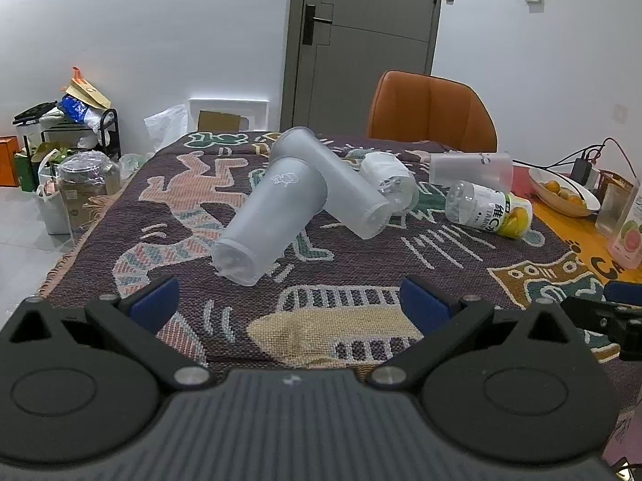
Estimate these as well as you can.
1. need width of the frosted plastic cup at (290, 194)
(Unit: m) Answer in JSON.
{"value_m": 0.064}
2. So how far away from us is the frosted plastic cup at (290, 194) in this picture? (Unit: m) Answer in JSON.
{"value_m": 0.357}
3. Checking: how far is the fruit bowl at (549, 200) from my camera right now? (Unit: m) Answer in JSON.
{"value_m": 0.551}
